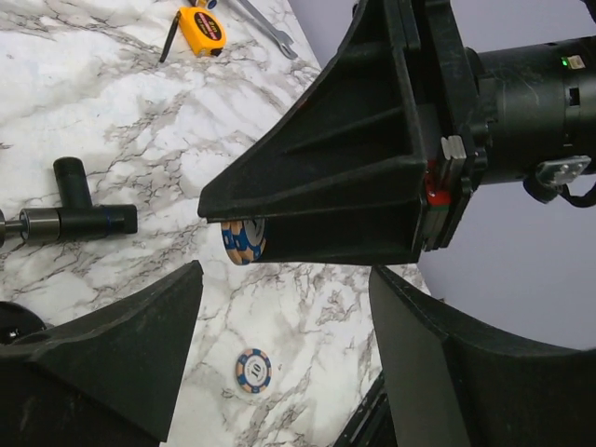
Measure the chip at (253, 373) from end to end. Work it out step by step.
Physical size ≈ 3.9 cm
Edges: (253, 349), (253, 393)
Size in pixels = 393 - 349 = 44 px
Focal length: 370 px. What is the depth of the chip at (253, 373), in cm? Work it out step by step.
Distance = focal length × physical size / size in pixels = 370 × 3.9 / 44 = 32.8 cm
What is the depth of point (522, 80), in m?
0.132
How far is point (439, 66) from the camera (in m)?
0.130
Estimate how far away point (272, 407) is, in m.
0.352
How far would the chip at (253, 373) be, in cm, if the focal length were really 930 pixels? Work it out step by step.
Distance = focal length × physical size / size in pixels = 930 × 3.9 / 44 = 82.4 cm
